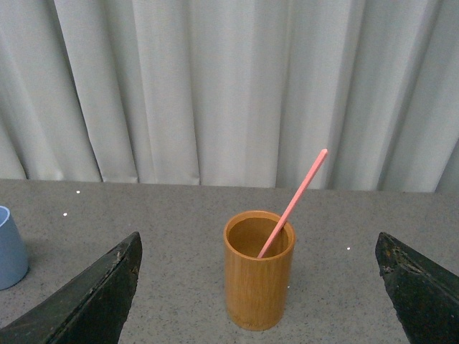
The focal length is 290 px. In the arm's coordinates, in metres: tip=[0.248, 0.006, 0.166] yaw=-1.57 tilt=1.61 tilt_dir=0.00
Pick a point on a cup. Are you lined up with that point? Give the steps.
Cup: at (11, 247)
Going straight down, the gripper lands: below the picture
Gap right in the picture ≈ -0.320 m
Gap up in the picture ≈ 0.225 m
Picture right, in the arm's axes = (cos(yaw), sin(yaw)) = (cos(-1.57), sin(-1.57)) = (0.001, -1.000)
Picture up, in the arm's axes = (-sin(yaw), cos(yaw)) = (1.000, 0.001)
Move = gap right × picture right + gap up × picture up = -0.320 × (0.001, -1.000) + 0.225 × (1.000, 0.001) = (0.225, 0.320) m
Target = tip + move = (0.248, 0.006) + (0.225, 0.320) = (0.473, 0.326) m
Distance to move = √(0.225² + 0.320²) = 0.391 m
Lined up (within 0.02 m)? 0.391 ≥ 0.02, so no
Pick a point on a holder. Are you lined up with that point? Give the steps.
Holder: at (258, 280)
Going straight down, the gripper lands: below the picture
Gap right in the picture ≈ 0.017 m
Gap up in the picture ≈ 0.140 m
Picture right, in the arm's axes = (cos(yaw), sin(yaw)) = (cos(-1.57), sin(-1.57)) = (0.001, -1.000)
Picture up, in the arm's axes = (-sin(yaw), cos(yaw)) = (1.000, 0.001)
Move = gap right × picture right + gap up × picture up = 0.017 × (0.001, -1.000) + 0.140 × (1.000, 0.001) = (0.140, -0.017) m
Target = tip + move = (0.248, 0.006) + (0.140, -0.017) = (0.388, -0.011) m
Distance to move = √(0.140² + (-0.017)²) = 0.141 m
Lined up (within 0.02 m)? 0.141 ≥ 0.02, so no
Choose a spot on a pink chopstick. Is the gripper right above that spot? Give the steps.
Pink chopstick: at (298, 197)
Going straight down, the gripper lands: below the picture
Gap right in the picture ≈ 0.066 m
Gap up in the picture ≈ 0.196 m
Picture right, in the arm's axes = (cos(yaw), sin(yaw)) = (cos(-1.57), sin(-1.57)) = (0.001, -1.000)
Picture up, in the arm's axes = (-sin(yaw), cos(yaw)) = (1.000, 0.001)
Move = gap right × picture right + gap up × picture up = 0.066 × (0.001, -1.000) + 0.196 × (1.000, 0.001) = (0.196, -0.066) m
Target = tip + move = (0.248, 0.006) + (0.196, -0.066) = (0.444, -0.060) m
Distance to move = √(0.196² + (-0.066)²) = 0.207 m
Lined up (within 0.02 m)? 0.207 ≥ 0.02, so no
